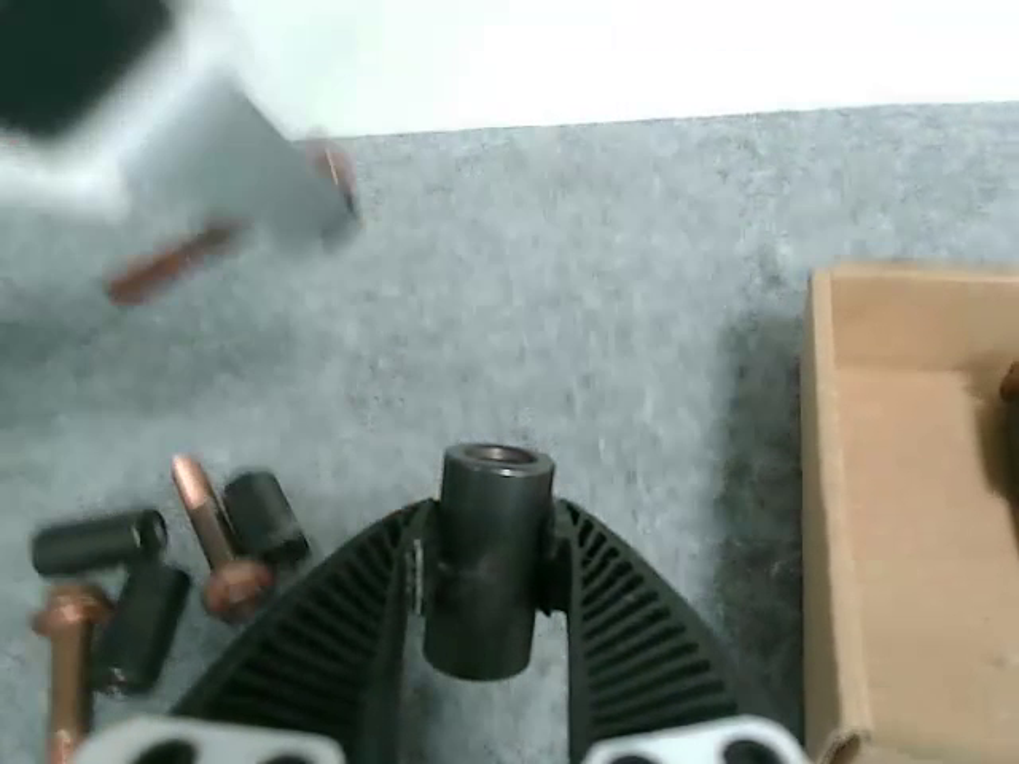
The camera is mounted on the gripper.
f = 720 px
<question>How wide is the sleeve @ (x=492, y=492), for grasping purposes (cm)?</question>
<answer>Looks like 1.7 centimeters.</answer>
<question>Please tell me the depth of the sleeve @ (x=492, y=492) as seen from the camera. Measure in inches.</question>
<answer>4.6 inches from the camera.</answer>
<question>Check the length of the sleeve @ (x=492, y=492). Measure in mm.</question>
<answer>around 40 millimeters</answer>
